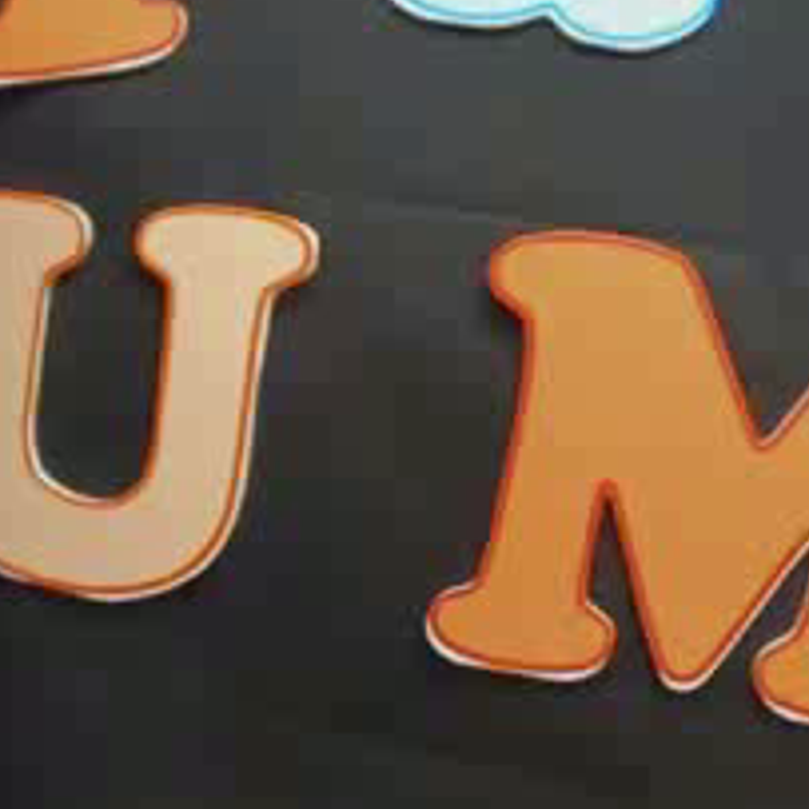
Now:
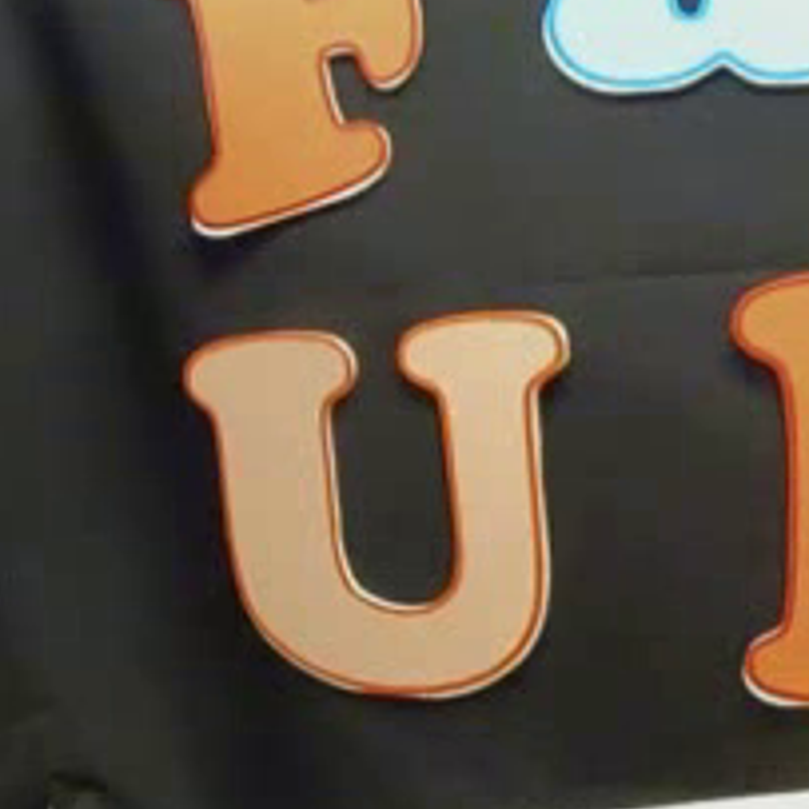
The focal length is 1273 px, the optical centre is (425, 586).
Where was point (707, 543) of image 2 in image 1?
[414, 485]
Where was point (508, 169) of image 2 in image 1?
[300, 72]
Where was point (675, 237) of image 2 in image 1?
[453, 172]
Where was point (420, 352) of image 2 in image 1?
[160, 237]
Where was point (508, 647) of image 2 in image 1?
[184, 557]
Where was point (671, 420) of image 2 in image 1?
[405, 353]
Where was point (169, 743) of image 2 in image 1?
out of view
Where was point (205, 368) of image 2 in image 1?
out of view
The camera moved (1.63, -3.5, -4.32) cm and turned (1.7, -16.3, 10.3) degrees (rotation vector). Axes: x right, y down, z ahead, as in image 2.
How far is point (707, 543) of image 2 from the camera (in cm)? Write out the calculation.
Match in image 1: (414, 485)
Lens distortion: too large to triangulate
Estimated depth ≈ 83.2 cm
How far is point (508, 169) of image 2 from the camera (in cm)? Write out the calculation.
Match in image 1: (300, 72)
Lens distortion: too large to triangulate
Estimated depth ≈ 85.2 cm
